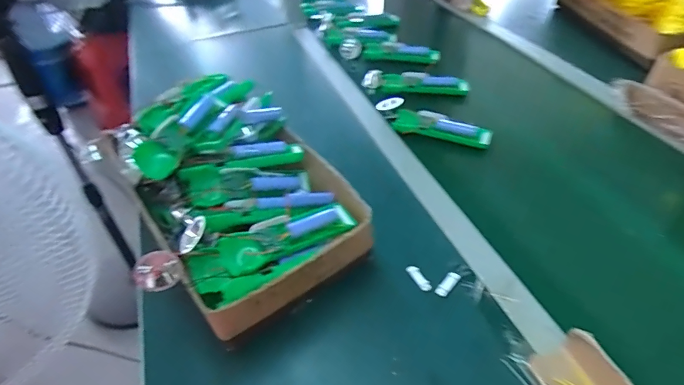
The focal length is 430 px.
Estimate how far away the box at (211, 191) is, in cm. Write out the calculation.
Edges: (160, 94), (292, 301)
Physical span ≈ 32.8 cm
Apparent span = √((292 - 160)² + (301 - 94)²) = 246 px
Distance = focal length × physical span / apparent span = 430 × 32.8 / 246 = 57.3 cm
